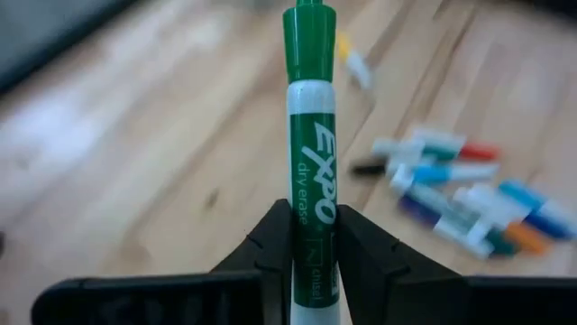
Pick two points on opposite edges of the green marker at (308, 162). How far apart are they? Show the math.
Real span ≈ 1.6 cm
Opposite edges: (288, 162), (335, 162)
Apparent span = 335 - 288 = 47 px
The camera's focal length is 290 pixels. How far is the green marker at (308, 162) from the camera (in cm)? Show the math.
Distance = focal length × real span / apparent span = 290 × 1.6 / 47 = 9.9 cm
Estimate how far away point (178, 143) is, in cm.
30.9
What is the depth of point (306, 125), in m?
0.098
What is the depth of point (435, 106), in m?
0.339
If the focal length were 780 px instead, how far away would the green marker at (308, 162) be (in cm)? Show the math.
Distance = focal length × real span / apparent span = 780 × 1.6 / 47 = 26.6 cm
